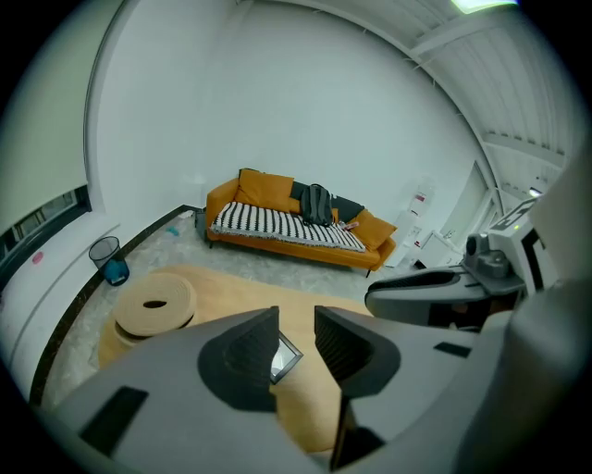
Quick check: how far is point (374, 259) from the orange sofa near (289, 247) in cm? 81.3
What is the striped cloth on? The striped cloth is on the sofa.
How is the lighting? Bright indoor lighting
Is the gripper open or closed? The gripper is open, with a gap between its jaws.
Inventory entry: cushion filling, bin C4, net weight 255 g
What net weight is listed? 255 g
